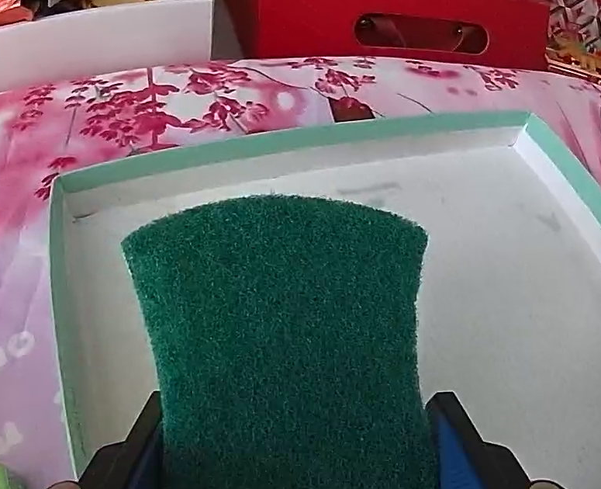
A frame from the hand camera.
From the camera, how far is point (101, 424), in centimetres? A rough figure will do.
16
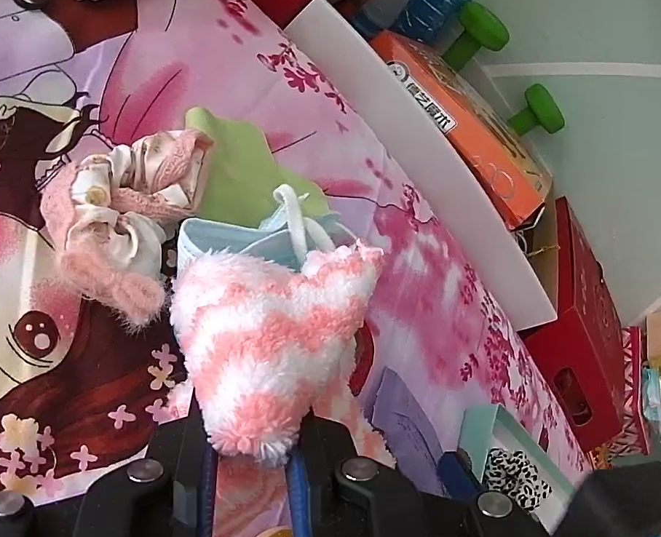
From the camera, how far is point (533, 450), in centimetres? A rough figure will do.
37
